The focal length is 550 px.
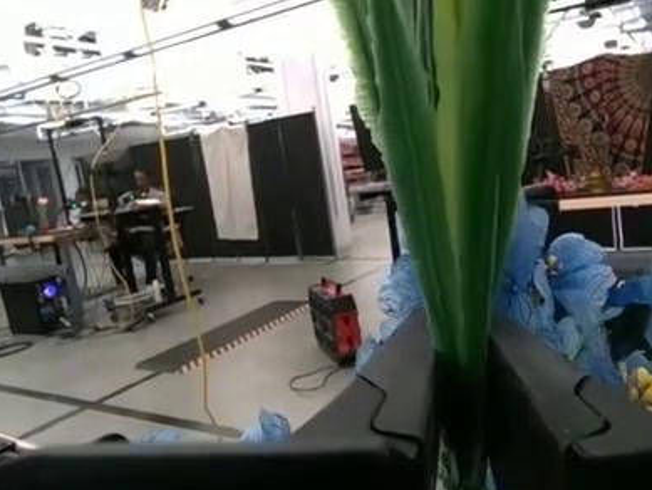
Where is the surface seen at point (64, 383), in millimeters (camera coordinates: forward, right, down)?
(3841, -1692, 908)

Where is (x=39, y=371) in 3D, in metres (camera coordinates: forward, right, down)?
(4.135, -1.987, 0.890)

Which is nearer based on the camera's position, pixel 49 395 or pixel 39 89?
pixel 49 395

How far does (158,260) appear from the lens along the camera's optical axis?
5522 millimetres

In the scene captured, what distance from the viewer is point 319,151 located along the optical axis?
18.989 ft

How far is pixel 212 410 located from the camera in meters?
3.10

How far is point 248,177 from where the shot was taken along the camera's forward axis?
6241 mm

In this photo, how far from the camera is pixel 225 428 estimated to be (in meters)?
2.86

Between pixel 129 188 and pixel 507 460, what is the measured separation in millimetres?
5616

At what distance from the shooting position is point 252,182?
623.3cm

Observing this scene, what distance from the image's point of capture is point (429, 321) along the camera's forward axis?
0.09 meters

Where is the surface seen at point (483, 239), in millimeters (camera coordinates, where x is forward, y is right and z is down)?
(82, 25, -1)

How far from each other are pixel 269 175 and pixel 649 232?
4.14 metres

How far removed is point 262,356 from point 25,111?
12.841 feet

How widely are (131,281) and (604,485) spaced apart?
576.5 cm

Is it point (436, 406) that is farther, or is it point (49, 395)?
point (49, 395)

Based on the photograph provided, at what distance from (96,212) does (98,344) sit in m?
1.31

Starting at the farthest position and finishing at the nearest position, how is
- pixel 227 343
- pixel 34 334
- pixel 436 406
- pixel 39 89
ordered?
pixel 39 89, pixel 34 334, pixel 227 343, pixel 436 406

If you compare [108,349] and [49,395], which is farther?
[108,349]

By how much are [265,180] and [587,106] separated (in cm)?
367.4

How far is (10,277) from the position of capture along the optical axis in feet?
17.52

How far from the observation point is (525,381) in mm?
72

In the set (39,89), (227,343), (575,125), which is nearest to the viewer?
(575,125)
